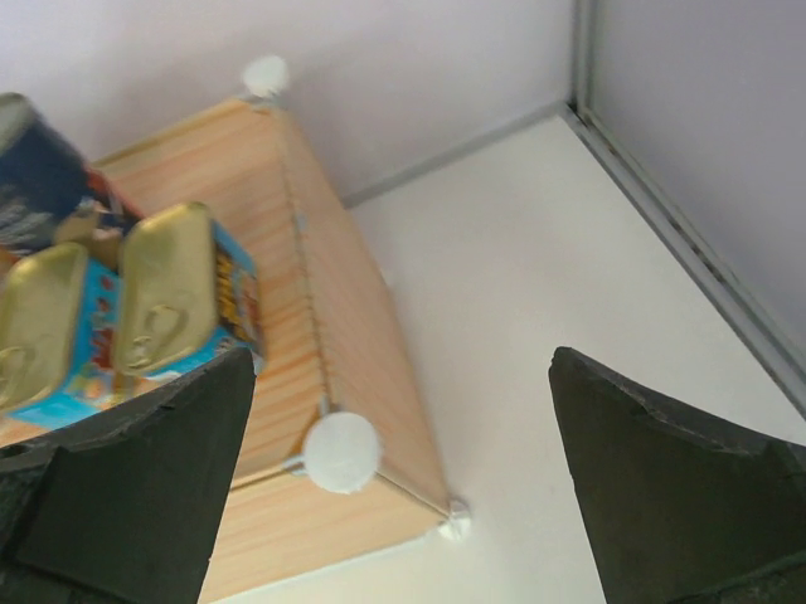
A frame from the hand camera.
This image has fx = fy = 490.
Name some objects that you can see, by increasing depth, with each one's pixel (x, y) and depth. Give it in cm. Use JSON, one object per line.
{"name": "dark blue can", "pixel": [47, 186], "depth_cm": 27.7}
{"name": "wooden box", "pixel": [334, 337], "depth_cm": 27.7}

